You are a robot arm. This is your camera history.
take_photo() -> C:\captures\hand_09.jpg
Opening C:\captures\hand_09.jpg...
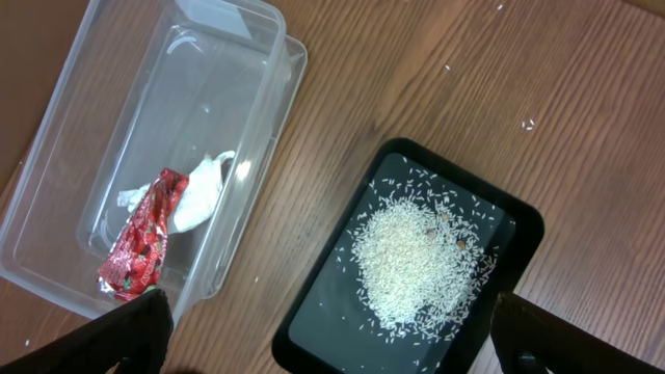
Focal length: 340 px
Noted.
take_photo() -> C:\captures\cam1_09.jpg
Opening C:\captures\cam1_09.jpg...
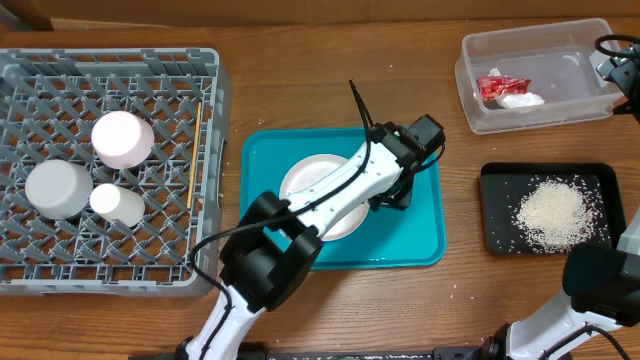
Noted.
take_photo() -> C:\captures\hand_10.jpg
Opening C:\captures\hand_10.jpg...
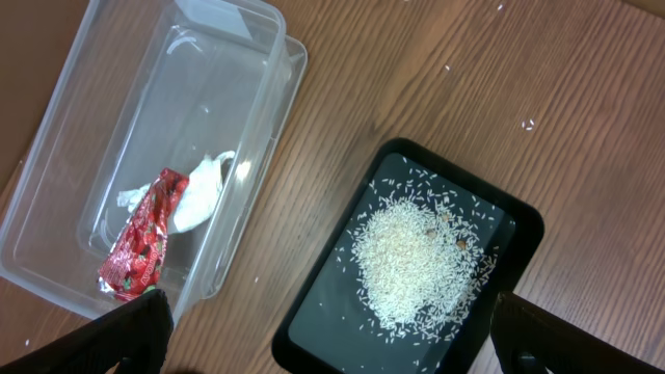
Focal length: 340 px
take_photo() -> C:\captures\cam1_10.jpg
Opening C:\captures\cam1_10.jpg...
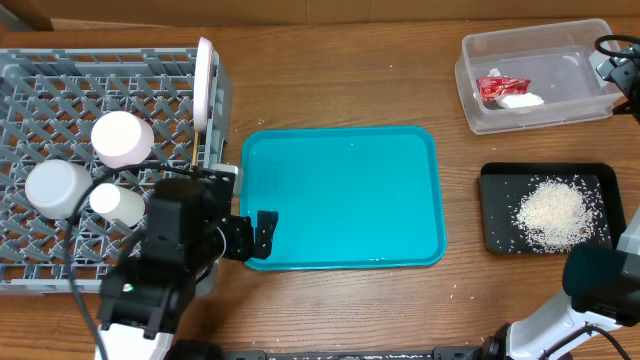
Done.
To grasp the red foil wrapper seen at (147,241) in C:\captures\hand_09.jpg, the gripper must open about 0.044 m.
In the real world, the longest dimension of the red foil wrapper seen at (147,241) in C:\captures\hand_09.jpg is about 0.132 m.
